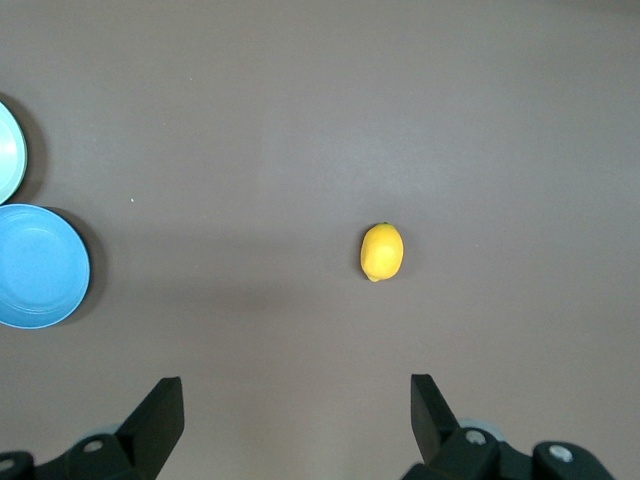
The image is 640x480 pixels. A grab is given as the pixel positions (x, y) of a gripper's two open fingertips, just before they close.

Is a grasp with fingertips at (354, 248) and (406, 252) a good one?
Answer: Yes

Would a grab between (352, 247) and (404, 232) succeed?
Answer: Yes

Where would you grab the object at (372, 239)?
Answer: [[354, 251], [405, 252]]

